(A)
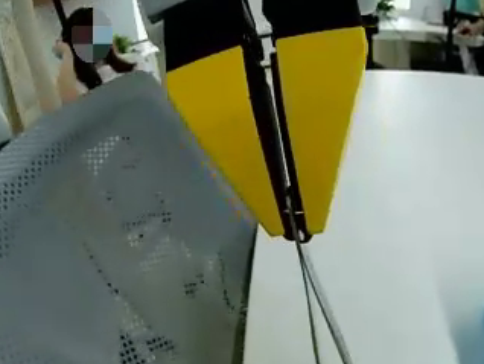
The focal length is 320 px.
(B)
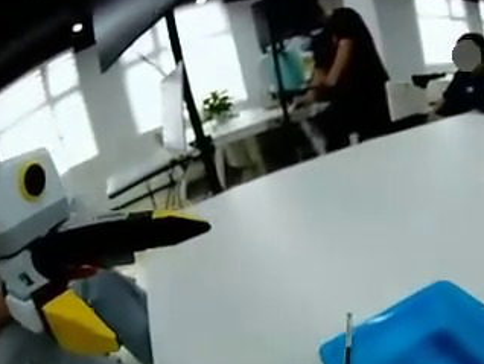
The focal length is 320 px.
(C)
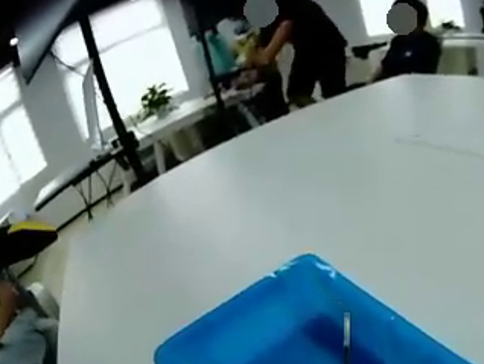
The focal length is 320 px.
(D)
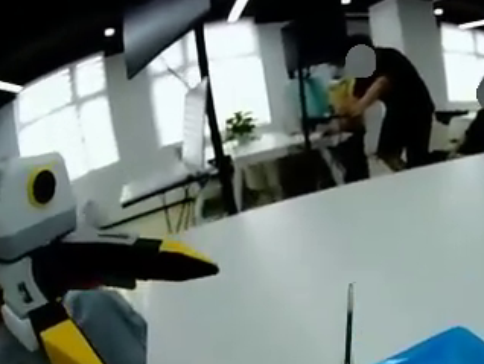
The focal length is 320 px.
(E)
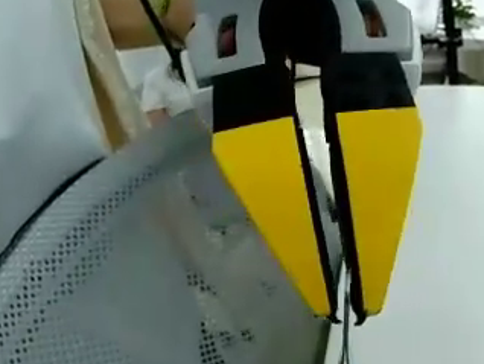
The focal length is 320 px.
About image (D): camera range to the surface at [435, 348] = 17.7 centimeters
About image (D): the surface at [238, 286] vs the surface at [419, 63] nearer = The surface at [238, 286]
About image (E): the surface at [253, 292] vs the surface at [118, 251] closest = The surface at [118, 251]
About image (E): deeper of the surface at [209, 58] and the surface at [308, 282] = The surface at [209, 58]
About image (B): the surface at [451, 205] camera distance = 41.6 centimeters
